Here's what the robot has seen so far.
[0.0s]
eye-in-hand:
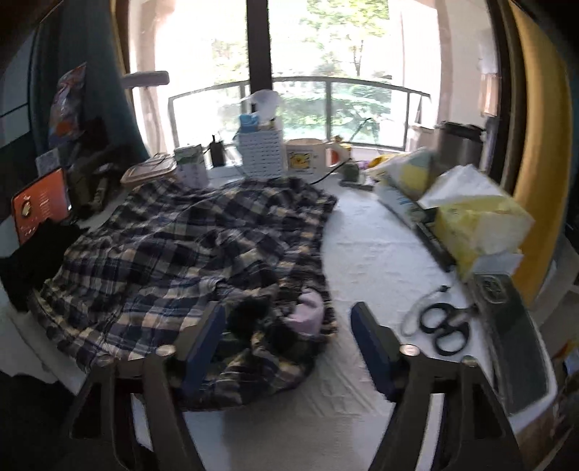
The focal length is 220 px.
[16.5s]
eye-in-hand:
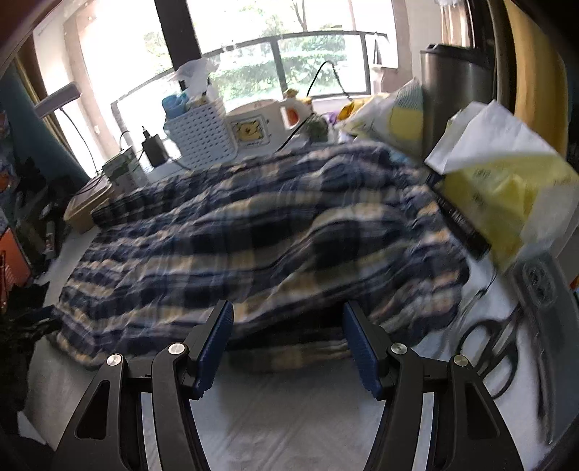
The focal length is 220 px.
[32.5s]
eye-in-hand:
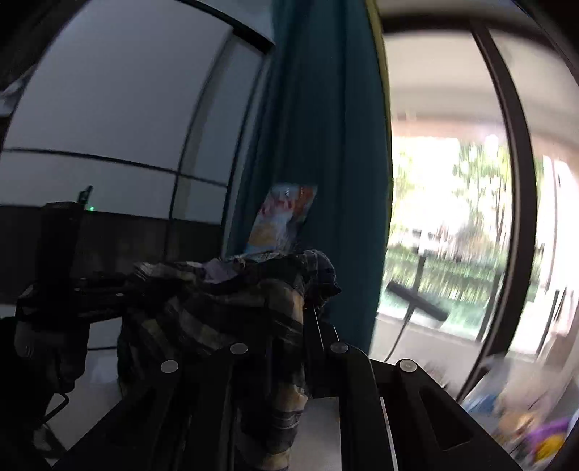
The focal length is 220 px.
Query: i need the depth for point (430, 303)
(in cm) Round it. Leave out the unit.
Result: 37
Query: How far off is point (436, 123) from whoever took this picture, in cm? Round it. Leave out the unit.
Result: 140
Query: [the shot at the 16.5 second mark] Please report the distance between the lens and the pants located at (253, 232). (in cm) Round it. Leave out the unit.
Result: 16
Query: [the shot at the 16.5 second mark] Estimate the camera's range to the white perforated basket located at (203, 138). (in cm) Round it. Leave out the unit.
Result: 33
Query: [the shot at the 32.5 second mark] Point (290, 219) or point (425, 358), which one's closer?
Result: point (290, 219)
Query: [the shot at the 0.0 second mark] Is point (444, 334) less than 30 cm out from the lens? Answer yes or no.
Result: Yes
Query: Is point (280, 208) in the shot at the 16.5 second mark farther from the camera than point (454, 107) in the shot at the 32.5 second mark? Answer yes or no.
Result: No
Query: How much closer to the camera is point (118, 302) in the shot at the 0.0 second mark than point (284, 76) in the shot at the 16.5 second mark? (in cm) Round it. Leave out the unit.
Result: 134
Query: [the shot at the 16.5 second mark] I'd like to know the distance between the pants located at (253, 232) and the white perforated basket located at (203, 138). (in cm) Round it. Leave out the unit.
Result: 27
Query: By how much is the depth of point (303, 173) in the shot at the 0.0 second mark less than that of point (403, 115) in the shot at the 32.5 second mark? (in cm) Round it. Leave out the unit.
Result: 110
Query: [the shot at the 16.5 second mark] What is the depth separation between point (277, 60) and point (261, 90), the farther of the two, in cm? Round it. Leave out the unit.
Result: 22
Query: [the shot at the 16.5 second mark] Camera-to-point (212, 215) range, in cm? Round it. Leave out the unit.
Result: 17
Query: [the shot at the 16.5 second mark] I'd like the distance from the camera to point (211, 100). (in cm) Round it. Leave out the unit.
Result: 29
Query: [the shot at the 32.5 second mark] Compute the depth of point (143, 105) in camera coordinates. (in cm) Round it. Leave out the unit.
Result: 40
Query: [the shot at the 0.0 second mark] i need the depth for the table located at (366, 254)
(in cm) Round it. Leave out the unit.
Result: 26
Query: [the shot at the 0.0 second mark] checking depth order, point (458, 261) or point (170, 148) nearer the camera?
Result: point (458, 261)
